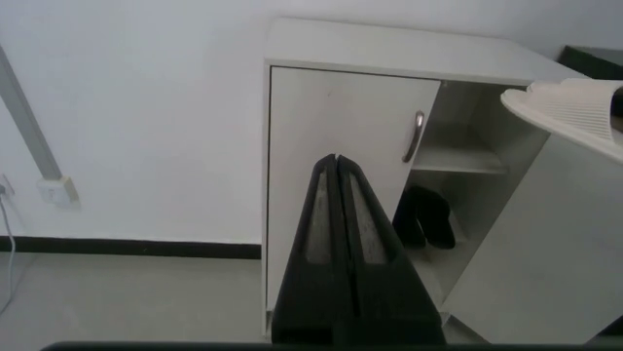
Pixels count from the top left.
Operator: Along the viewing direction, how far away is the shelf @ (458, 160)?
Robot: Around 62.2 cm.
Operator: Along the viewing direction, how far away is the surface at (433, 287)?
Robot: Around 85.7 cm.
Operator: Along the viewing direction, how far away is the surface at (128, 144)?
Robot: Around 76.4 cm.
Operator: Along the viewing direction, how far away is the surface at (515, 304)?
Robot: Around 68.1 cm.
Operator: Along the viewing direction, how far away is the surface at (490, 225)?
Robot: Around 65.8 cm.
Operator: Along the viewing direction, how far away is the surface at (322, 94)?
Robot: Around 42.3 cm.
